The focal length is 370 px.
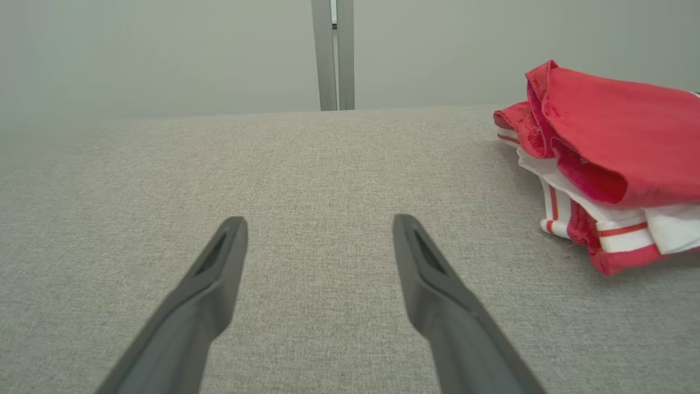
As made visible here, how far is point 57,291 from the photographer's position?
22.5 cm

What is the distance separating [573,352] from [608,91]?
203mm

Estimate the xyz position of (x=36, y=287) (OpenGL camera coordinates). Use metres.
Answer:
(-0.221, -0.064, -0.228)

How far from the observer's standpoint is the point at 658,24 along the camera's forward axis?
0.689 metres

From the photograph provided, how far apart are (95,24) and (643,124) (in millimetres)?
876

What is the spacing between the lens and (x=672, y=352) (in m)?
0.199

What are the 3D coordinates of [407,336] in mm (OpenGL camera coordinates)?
(31, -76, -203)

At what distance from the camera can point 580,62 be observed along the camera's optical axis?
72.8 cm

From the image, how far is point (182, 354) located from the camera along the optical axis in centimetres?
6.6

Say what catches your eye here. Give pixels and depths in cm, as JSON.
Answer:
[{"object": "garment", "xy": [640, 154], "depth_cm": 23.0}]

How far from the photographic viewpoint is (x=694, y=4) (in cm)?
67.0

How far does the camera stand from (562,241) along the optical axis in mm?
257

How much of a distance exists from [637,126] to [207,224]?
30.8 cm

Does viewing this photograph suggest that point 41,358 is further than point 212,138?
No

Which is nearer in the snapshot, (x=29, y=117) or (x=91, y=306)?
(x=91, y=306)

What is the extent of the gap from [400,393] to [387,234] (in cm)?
10.6

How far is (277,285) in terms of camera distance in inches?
8.95

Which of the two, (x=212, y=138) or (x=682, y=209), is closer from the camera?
(x=682, y=209)
